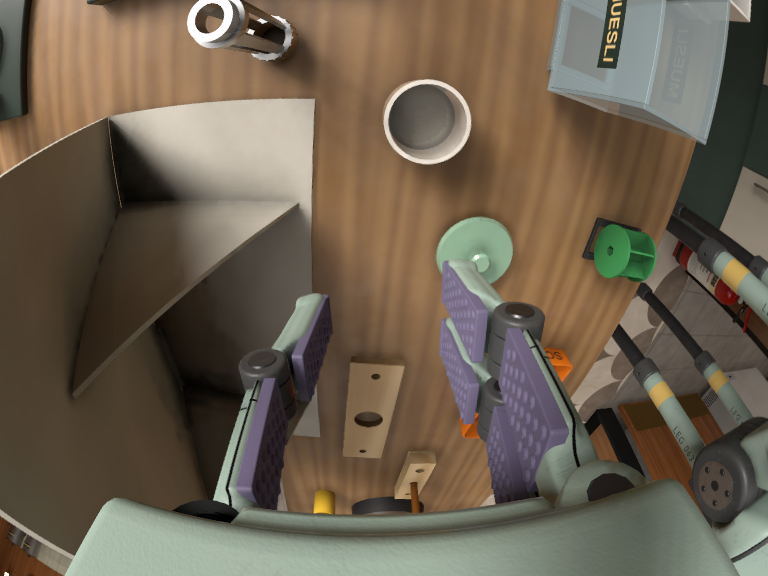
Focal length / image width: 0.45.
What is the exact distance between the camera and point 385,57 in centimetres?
20.7

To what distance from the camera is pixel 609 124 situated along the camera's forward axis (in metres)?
0.229

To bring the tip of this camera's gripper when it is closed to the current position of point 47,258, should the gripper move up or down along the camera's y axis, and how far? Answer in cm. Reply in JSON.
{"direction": "up", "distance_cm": 2.9}

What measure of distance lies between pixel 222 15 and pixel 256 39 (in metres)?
0.025

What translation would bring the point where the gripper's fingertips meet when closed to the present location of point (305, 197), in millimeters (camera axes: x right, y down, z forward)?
(-63, -88, 133)

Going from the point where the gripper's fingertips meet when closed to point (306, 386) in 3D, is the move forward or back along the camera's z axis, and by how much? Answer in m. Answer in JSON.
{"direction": "back", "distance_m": 0.027}

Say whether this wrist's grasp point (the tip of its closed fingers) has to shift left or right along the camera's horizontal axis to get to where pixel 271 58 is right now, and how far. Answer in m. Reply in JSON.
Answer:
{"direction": "left", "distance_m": 0.076}

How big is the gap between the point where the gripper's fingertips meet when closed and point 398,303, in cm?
19.8

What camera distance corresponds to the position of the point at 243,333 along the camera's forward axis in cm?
34.1

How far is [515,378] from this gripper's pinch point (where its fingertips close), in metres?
0.064

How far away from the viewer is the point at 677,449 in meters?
1.498

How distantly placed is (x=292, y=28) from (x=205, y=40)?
102 mm

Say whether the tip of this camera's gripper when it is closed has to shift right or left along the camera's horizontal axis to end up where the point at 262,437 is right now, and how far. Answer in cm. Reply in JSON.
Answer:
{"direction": "left", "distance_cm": 2.8}

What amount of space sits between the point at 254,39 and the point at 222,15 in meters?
0.025

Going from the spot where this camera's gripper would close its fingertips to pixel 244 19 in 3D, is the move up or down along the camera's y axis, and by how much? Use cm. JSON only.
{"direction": "up", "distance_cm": 13.3}

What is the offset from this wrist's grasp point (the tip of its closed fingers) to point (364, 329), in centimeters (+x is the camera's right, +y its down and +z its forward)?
(-2.1, 2.5, 21.5)

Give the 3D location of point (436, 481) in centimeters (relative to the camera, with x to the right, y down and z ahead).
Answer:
(9.6, 35.3, 55.7)

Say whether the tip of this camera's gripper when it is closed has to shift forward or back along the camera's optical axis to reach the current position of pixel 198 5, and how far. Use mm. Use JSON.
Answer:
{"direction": "back", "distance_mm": 33}

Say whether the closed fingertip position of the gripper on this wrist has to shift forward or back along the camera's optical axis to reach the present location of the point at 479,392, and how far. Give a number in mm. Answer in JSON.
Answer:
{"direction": "back", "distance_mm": 18}

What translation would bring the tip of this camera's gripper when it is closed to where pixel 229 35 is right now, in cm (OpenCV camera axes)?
(-6.8, -12.7, -1.8)
